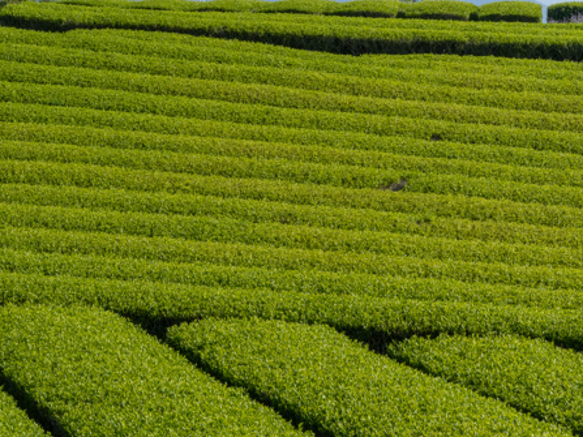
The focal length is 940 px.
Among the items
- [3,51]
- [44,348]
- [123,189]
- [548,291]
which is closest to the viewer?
[44,348]

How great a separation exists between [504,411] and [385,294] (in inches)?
155

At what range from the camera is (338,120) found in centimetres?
2419

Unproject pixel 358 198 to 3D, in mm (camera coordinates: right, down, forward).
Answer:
(1413, -423, 19897)

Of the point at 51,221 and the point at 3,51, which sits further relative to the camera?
the point at 3,51

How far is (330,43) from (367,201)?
1179 centimetres

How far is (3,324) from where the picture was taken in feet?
46.2

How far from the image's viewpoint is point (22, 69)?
26.0 m

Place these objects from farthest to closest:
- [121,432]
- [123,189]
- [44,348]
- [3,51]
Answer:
1. [3,51]
2. [123,189]
3. [44,348]
4. [121,432]

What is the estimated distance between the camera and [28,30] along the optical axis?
30573 millimetres

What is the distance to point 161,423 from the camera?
11.3 metres

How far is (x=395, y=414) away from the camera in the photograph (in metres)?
11.6

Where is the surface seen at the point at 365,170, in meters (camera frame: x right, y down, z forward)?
(1.68, -1.10, 21.16)

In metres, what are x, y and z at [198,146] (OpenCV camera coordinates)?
(-2.18, -1.70, 21.97)

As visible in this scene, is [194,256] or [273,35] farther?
[273,35]

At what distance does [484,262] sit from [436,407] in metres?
5.64

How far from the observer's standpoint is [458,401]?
12047 millimetres

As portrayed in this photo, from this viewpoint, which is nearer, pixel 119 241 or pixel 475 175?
pixel 119 241

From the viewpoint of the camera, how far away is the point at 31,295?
1507 cm

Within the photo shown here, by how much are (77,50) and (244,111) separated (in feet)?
21.7

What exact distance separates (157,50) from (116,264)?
13659 mm

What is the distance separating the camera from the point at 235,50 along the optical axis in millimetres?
28837

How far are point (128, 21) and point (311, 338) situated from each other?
67.1 ft
